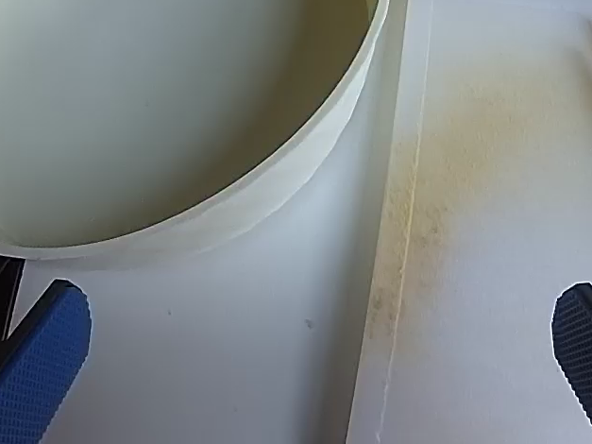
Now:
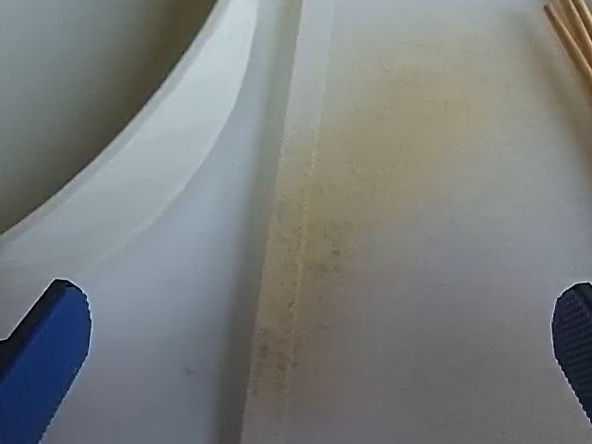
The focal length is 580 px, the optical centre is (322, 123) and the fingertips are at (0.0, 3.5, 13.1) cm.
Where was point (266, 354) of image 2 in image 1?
[380, 306]
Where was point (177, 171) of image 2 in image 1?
[311, 163]
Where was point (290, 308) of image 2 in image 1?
[399, 271]
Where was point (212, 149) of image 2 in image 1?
[334, 147]
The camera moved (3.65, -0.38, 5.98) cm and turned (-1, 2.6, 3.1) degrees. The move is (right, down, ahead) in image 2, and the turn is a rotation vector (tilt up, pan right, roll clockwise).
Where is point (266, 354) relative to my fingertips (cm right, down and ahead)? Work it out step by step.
Same point in image 1: (380, 306)
Lens distortion: large, but it mostly cancels out here
With the camera's turn undone = (380, 306) rotated by (1, -2.6, -3.1) degrees = (363, 292)
Disparity in x = 363 - 266 = 97 px
Pixels from centre = 363 - 322 = 41 px
Depth = (focal length × move right - pixels from centre × move ahead) / disparity = (580 × 3.65 - 41 × 5.98) / 97 = (2117 - 245.18) / 97 = 1871.82 / 97 = 19.3 cm
Right of the camera ≈ -2.0 cm
Down from the camera ≈ 8.2 cm
From the fingertips = (right, down, depth) - fingertips = (-2.0, 8.2, 19.3) - (0.0, 3.5, 13.1) = (-2.0, 4.7, 6.2) cm
Between the fingers? no
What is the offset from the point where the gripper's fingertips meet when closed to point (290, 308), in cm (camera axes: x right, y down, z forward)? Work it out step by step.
Same point in image 1: (399, 271)
Lens distortion: small
With the camera's turn undone = (399, 271) rotated by (1, -2.6, -3.1) degrees = (380, 256)
Disparity in x = 380 - 290 = 90 px
Pixels from centre = 380 - 322 = 58 px
Depth = (focal length × move right - pixels from centre × move ahead) / disparity = (580 × 3.65 - 58 × 5.98) / 90 = (2117 - 346.84) / 90 = 1770.16 / 90 = 19.7 cm
Right of the camera ≈ -1.1 cm
Down from the camera ≈ 6.5 cm
From the fingertips = (right, down, depth) - fingertips = (-1.1, 6.5, 19.7) - (0.0, 3.5, 13.1) = (-1.1, 3.0, 6.6) cm
Between the fingers? no
